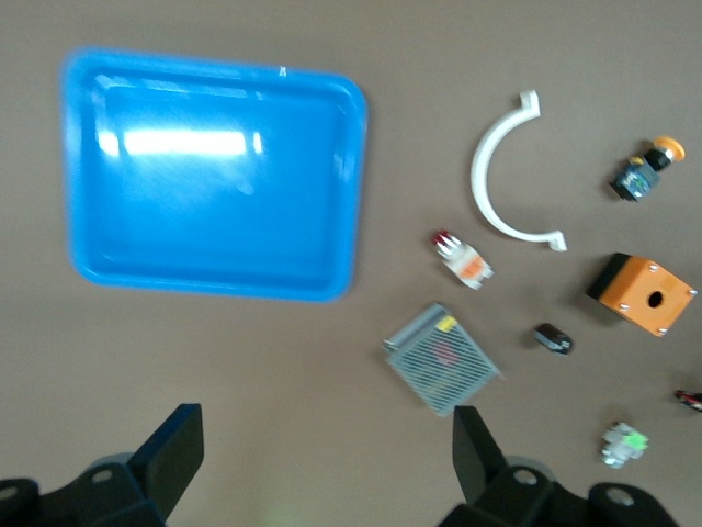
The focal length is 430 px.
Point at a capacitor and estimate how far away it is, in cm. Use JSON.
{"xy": [551, 339], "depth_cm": 54.2}
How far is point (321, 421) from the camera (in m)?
0.60
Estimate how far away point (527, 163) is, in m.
0.54
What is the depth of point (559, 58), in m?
0.51
